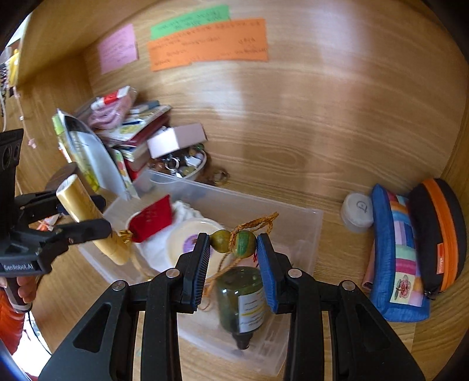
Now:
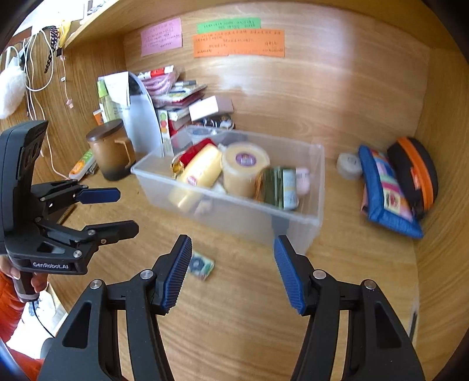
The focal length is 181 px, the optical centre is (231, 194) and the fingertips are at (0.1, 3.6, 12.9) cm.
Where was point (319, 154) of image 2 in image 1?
[314, 221]
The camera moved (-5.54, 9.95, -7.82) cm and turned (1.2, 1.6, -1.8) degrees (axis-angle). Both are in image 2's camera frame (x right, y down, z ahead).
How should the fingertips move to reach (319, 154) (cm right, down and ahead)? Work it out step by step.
Same point in image 1: (314, 221)
Lens distortion: too large to triangulate
Depth by eye ≈ 25.3 cm
Right of the camera ≈ 13.6 cm
Down from the camera ≈ -6.2 cm
Offset = (right, down, depth) - fingertips = (13.6, -6.2, 25.3) - (0.1, 3.6, 12.9) = (13.5, -9.8, 12.4) cm
Would closing now pinch that exact spot? no
